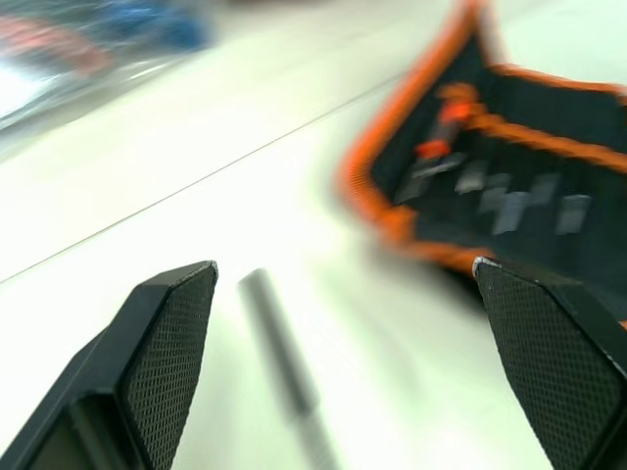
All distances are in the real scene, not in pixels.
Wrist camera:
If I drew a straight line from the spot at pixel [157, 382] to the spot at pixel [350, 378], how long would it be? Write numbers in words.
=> twelve centimetres
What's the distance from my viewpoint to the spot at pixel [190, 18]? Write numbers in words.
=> thirty centimetres
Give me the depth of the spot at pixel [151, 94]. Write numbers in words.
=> twenty-nine centimetres
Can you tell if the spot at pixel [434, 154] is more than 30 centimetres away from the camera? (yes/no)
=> no
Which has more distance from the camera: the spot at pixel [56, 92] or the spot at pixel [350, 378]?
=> the spot at pixel [56, 92]
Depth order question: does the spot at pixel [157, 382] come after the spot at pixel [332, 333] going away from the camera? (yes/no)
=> no
